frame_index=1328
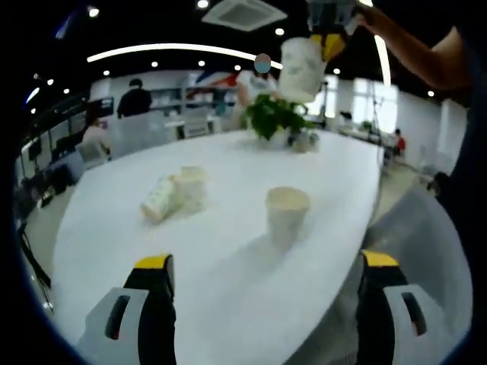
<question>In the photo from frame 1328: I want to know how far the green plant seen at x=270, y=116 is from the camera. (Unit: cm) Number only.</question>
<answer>72.6</answer>
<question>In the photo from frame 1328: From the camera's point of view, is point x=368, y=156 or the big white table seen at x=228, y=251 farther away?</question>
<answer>point x=368, y=156</answer>
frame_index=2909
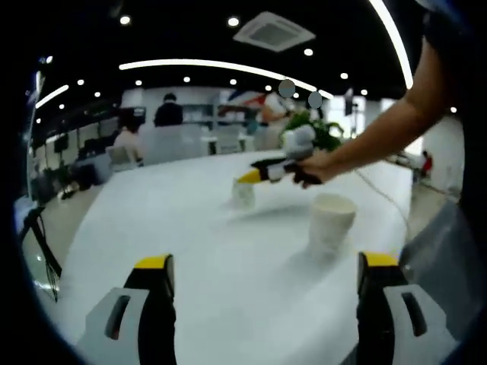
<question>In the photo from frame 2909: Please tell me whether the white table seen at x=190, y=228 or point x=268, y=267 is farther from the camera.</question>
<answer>white table seen at x=190, y=228</answer>
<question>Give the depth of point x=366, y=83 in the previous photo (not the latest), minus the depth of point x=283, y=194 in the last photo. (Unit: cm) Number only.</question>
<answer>308.8</answer>
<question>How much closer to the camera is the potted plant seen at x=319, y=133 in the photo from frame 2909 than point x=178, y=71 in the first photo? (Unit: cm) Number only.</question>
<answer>295.9</answer>
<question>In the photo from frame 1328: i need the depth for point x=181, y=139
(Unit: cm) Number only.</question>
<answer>262.0</answer>
